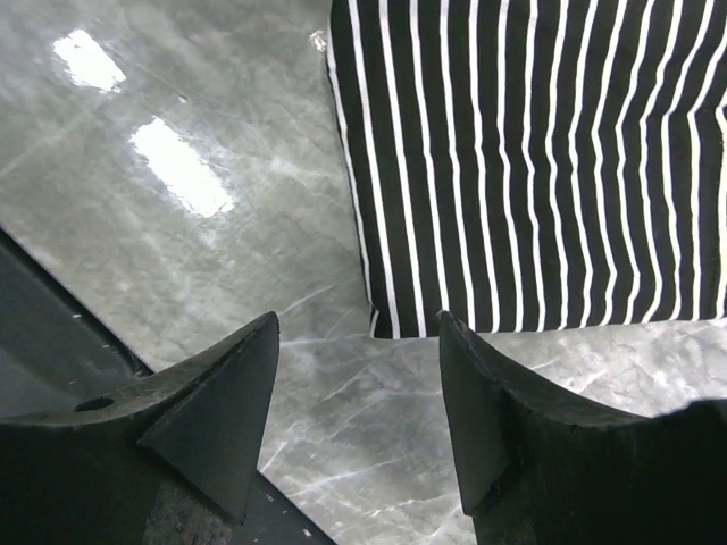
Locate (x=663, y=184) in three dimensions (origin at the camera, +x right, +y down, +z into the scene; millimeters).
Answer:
(121, -36, 184)

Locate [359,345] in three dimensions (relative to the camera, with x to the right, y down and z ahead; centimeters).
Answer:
(-0.5, 3.2, 18.9)

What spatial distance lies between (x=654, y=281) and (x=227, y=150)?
0.188m

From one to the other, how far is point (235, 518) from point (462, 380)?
0.204 feet

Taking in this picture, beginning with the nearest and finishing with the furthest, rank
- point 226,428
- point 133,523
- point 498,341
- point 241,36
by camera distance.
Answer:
1. point 133,523
2. point 226,428
3. point 241,36
4. point 498,341

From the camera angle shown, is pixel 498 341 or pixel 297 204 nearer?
pixel 297 204

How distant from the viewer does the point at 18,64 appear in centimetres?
15.1

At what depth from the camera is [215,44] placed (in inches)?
6.17

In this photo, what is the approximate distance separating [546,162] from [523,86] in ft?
0.101

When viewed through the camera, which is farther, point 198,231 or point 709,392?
point 709,392

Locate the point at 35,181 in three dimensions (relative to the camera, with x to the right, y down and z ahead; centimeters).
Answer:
(-12.2, -3.2, 16.0)

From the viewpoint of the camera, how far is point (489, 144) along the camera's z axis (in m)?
0.173

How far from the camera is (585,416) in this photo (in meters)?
0.066

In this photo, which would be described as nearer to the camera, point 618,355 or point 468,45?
point 468,45

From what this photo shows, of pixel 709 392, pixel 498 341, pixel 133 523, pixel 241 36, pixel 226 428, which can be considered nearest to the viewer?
pixel 133 523

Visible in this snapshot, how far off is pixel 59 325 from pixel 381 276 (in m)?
0.126

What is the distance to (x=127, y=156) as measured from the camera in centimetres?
16.2

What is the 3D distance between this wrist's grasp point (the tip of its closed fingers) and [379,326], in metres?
0.039

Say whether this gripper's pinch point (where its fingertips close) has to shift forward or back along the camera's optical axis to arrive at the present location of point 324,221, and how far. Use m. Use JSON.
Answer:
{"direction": "forward", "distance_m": 0.026}

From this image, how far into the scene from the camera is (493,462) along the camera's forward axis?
7.8cm

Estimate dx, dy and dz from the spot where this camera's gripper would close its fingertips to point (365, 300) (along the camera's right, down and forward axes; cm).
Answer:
(0.2, -0.6, 3.5)

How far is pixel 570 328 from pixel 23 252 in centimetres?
22.4

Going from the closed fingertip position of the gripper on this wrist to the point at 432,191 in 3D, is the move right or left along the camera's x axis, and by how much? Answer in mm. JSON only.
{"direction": "right", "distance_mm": 29}

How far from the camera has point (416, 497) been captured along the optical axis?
0.209 meters

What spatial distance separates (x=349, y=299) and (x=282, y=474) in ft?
0.282

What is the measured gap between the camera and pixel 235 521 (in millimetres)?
104

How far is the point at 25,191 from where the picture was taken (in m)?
0.160
